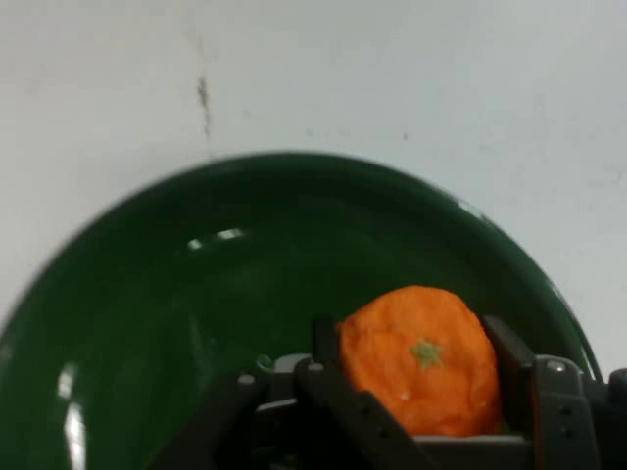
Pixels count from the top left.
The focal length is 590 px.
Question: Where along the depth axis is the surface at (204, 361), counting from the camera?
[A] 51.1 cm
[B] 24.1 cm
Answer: [B]

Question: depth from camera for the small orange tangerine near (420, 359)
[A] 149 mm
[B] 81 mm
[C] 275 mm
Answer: [A]

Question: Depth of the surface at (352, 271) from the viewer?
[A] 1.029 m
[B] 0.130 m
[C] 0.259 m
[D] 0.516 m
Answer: [C]

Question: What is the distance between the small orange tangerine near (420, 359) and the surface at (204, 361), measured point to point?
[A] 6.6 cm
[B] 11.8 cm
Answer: [B]

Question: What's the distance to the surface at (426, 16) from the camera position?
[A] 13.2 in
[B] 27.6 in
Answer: [A]

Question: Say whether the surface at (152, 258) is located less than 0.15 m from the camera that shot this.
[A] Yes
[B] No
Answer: [B]

